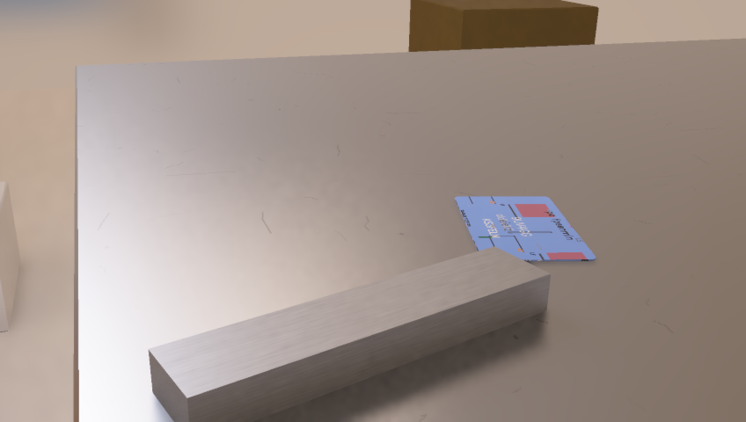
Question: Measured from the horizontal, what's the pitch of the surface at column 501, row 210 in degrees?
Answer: 0

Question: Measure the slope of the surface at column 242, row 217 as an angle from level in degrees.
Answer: 0

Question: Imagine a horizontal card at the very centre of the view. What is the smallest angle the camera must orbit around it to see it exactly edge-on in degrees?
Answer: 21

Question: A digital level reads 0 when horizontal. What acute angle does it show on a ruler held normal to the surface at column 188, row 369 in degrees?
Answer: 90

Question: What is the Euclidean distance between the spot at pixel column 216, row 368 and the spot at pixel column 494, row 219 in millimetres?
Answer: 204

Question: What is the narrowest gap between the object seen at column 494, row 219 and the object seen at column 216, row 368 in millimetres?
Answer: 20

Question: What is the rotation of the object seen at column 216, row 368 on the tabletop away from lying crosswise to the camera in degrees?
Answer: 35

